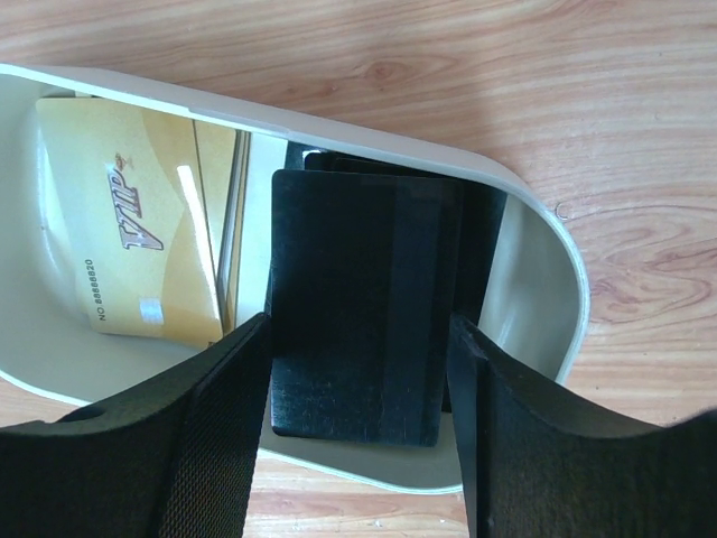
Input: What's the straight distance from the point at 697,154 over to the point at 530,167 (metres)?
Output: 0.049 m
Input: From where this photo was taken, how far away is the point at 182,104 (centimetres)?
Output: Close to 11.7 cm.
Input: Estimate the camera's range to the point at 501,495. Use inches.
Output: Approximately 3.2 in.
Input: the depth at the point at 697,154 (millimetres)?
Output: The depth is 139 mm.
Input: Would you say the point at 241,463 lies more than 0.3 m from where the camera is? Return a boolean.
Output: False
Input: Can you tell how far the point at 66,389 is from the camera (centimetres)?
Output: 16.1 cm from the camera.
